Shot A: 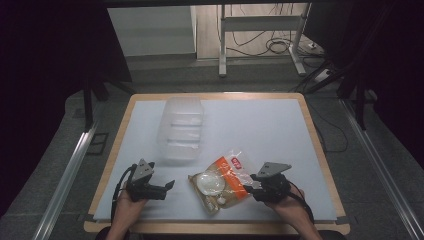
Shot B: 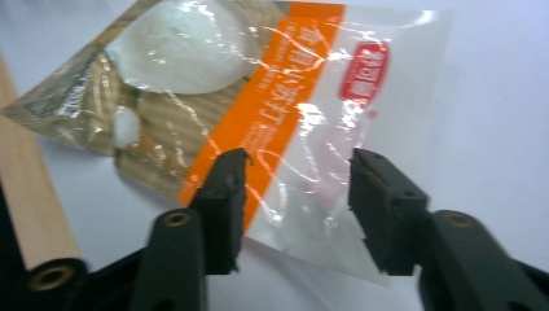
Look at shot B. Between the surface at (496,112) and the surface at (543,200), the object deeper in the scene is the surface at (496,112).
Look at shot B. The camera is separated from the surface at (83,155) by 0.169 m.
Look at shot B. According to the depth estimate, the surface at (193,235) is 0.063 m from the camera.
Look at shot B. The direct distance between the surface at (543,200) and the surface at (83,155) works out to 0.259 m.
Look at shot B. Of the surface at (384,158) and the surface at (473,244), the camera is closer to the surface at (473,244).
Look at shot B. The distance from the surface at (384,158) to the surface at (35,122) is 0.183 m.
